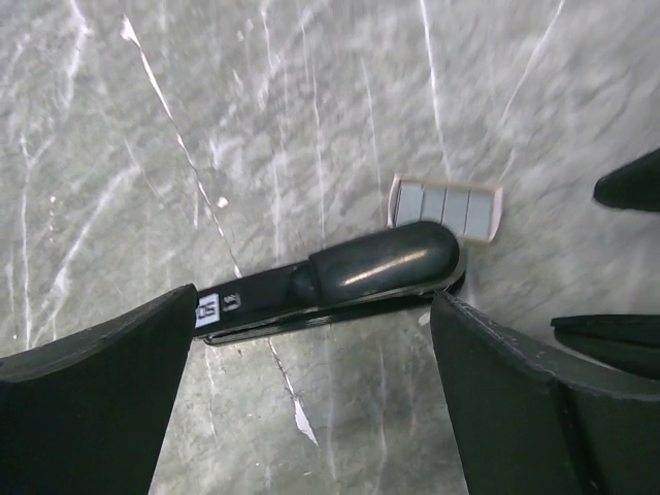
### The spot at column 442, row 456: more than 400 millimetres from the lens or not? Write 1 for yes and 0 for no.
0

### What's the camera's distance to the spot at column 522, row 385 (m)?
0.078 metres

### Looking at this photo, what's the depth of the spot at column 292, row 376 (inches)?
9.0 inches

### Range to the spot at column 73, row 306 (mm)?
261 millimetres

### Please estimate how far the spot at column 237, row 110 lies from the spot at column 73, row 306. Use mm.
167 millimetres

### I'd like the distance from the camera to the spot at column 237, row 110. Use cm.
26.9 centimetres

